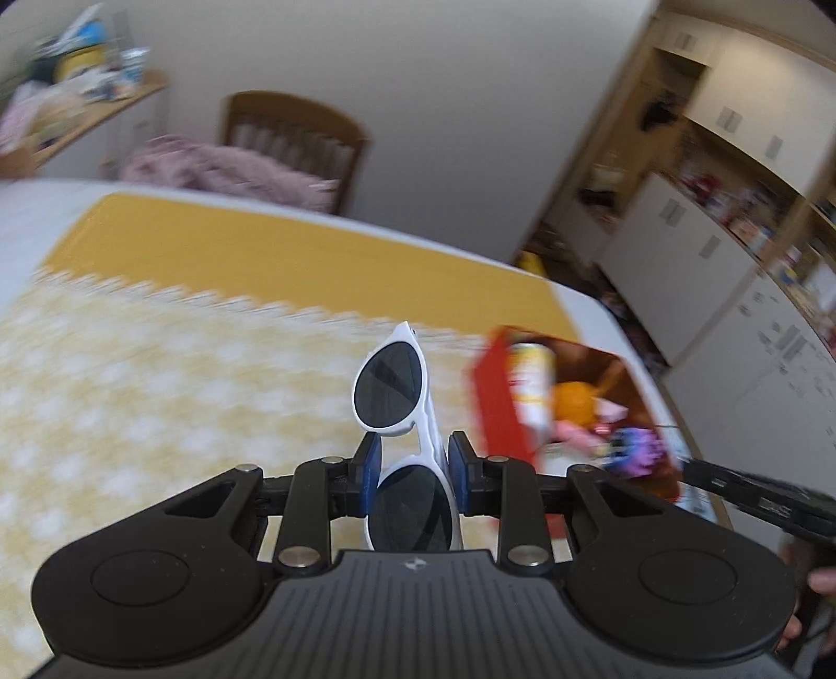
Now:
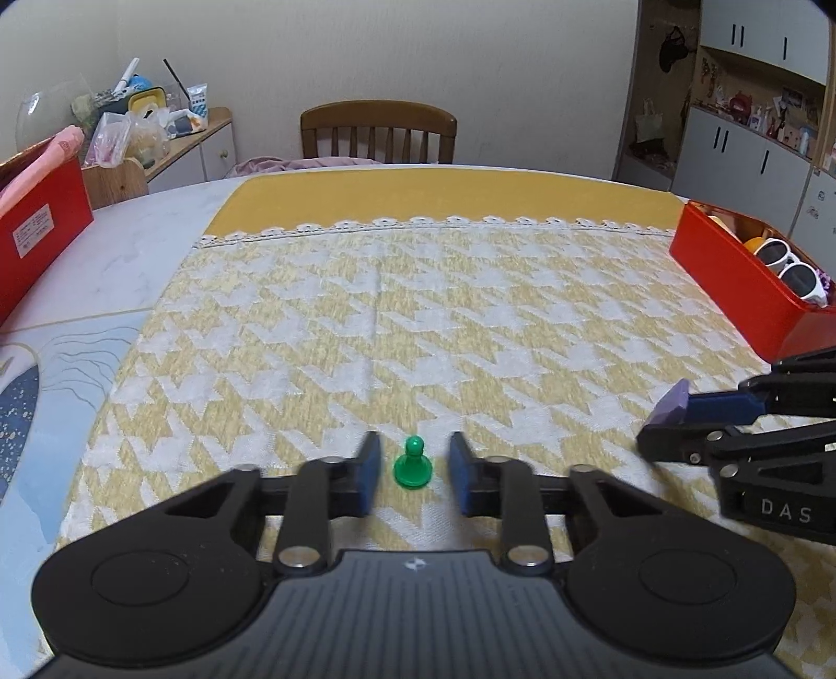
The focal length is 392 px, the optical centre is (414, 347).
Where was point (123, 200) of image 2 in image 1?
[17, 180]
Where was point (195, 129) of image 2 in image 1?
[121, 96]
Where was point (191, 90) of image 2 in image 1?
[130, 53]
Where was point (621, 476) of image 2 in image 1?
hidden
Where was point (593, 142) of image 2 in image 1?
[523, 188]
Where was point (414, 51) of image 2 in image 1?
[361, 54]
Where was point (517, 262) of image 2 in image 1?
[266, 374]
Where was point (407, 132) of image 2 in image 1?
[325, 138]
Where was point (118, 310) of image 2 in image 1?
out of view
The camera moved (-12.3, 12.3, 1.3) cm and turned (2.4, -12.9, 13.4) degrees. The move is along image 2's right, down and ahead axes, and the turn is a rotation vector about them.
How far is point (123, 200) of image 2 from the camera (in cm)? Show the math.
Same point in image 1: (17, 180)
Lens distortion: too large to triangulate
Depth ≈ 46.0 cm
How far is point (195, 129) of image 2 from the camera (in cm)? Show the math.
Same point in image 1: (121, 96)
Lens distortion: too large to triangulate
Depth ≈ 71.9 cm
